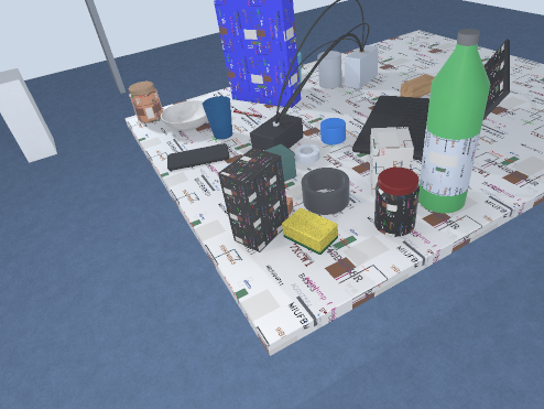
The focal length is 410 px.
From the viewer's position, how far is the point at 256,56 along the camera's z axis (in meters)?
1.154

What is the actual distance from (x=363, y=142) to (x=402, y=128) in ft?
0.562

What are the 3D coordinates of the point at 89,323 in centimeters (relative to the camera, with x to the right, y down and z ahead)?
(-80.2, 52.5, 185.6)

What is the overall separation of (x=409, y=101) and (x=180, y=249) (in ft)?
4.760

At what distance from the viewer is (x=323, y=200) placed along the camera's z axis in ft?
2.544

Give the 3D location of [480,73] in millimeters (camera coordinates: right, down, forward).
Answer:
(316, -198, 614)

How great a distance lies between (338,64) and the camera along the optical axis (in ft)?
4.048

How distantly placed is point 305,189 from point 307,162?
6.68 inches

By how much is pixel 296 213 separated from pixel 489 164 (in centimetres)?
44.2

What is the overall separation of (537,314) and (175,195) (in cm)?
151.4

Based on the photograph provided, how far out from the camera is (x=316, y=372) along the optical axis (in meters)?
1.530

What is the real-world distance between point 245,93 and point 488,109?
69.9cm

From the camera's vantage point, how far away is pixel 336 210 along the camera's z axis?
792mm

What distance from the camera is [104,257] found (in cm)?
219.5

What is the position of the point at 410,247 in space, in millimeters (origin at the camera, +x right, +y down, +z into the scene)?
(238, 74, 700)

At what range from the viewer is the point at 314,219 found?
0.735 m

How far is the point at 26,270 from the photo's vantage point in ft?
7.179

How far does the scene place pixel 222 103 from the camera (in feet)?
3.561
